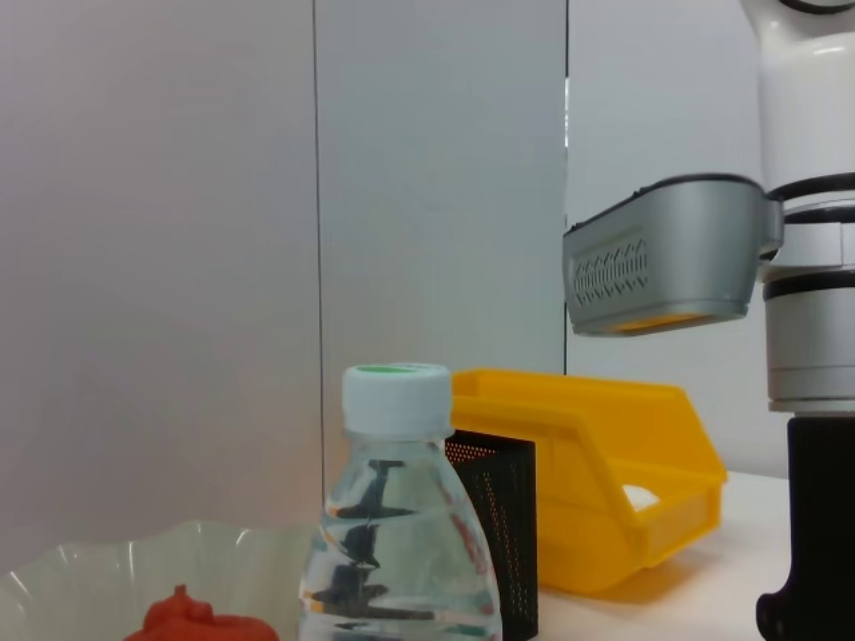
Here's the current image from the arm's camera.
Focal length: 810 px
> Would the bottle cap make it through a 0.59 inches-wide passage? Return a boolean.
False
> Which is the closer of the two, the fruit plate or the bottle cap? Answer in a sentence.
Between the fruit plate and the bottle cap, the one that comes first in depth is the bottle cap.
